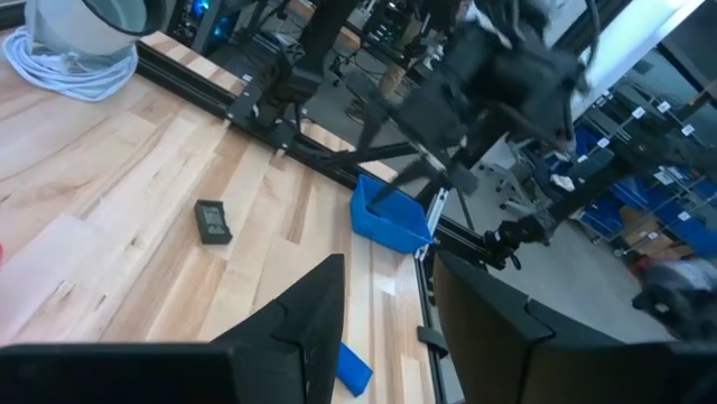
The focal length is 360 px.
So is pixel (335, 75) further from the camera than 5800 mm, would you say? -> nope
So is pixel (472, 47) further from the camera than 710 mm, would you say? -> nope
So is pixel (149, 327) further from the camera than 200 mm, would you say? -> yep
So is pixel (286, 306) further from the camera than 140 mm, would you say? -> nope
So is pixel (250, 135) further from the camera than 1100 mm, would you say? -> nope
